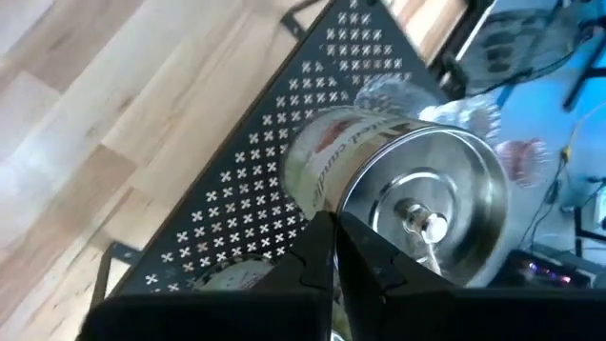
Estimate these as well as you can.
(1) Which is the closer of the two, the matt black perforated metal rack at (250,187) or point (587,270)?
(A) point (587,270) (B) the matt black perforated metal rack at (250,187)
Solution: (B) the matt black perforated metal rack at (250,187)
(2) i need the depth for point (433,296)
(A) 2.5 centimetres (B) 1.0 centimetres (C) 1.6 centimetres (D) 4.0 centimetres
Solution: (D) 4.0 centimetres
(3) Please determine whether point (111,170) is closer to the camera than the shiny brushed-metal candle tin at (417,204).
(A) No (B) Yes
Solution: (A) No
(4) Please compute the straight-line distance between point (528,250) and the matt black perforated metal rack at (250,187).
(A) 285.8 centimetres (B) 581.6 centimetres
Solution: (A) 285.8 centimetres
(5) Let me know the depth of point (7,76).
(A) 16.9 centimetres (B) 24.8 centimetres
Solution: (B) 24.8 centimetres
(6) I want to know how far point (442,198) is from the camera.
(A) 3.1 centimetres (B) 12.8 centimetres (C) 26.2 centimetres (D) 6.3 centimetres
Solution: (B) 12.8 centimetres
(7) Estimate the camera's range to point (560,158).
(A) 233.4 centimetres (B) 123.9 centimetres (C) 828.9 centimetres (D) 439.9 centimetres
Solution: (A) 233.4 centimetres
